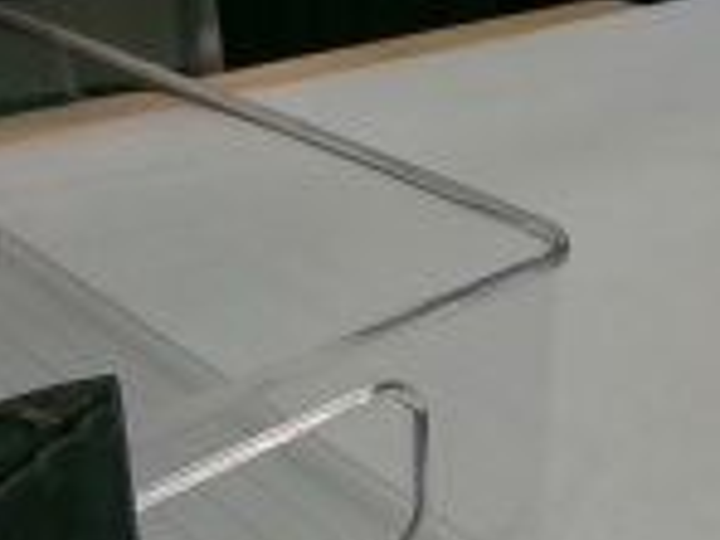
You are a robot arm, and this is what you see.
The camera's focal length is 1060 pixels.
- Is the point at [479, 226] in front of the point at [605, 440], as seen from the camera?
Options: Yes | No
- Yes
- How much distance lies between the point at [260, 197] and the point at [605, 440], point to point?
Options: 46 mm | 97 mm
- 97 mm
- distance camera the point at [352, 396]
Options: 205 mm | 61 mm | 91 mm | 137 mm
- 137 mm
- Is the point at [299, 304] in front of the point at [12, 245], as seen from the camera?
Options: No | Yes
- Yes
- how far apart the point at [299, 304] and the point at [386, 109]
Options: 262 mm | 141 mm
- 262 mm
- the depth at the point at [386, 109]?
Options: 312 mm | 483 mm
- 483 mm
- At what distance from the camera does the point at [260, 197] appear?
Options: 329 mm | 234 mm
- 234 mm
